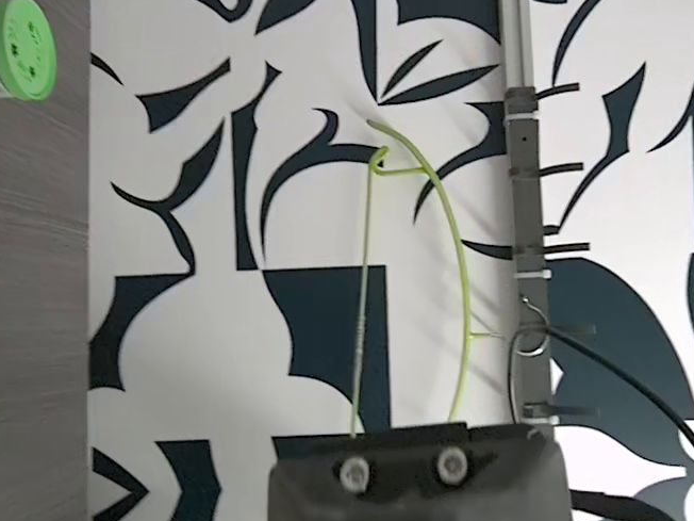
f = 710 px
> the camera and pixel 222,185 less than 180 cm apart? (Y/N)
Y
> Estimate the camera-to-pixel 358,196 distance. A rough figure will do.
approx. 79 cm
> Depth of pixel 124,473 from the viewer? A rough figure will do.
approx. 78 cm
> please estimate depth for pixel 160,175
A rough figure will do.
approx. 81 cm
